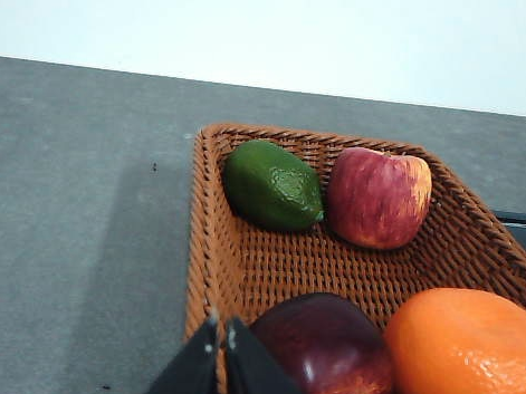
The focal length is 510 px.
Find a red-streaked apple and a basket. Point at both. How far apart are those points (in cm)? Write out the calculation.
Red-streaked apple: pixel (376, 191), depth ≈ 33.8 cm
Basket: pixel (248, 268), depth ≈ 33.9 cm
Difference in the image plane ≈ 10.0 cm
Depth difference = 33.9 − 33.8 = 0.1 cm
Total distance = √(difference in the image plane² + depth difference²) = √(10.0² + 0.1²) = 10.0 cm
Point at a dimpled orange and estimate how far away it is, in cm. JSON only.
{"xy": [478, 366], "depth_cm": 21.1}
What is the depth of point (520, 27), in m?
0.690
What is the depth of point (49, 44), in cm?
67.9
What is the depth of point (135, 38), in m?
0.679
